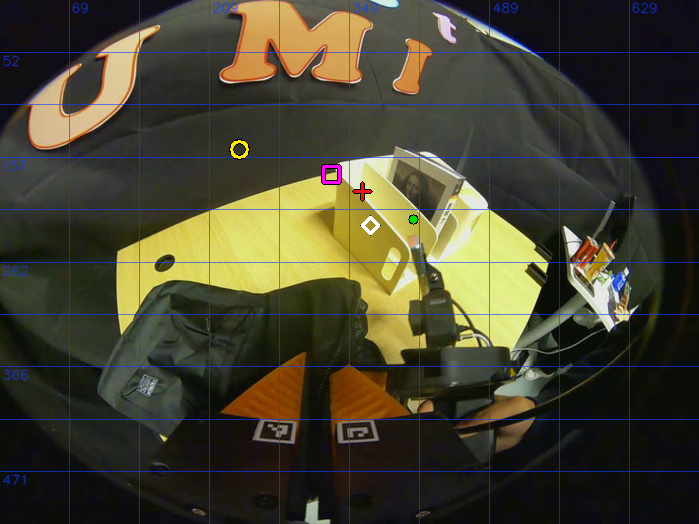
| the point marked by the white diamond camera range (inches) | 16 |
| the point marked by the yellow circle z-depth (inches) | 18 |
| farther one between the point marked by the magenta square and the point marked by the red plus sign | point marked by the magenta square |
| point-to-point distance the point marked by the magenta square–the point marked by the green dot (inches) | 18 |
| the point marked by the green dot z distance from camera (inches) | 17 |
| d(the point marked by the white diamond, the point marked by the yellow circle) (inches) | 15 |
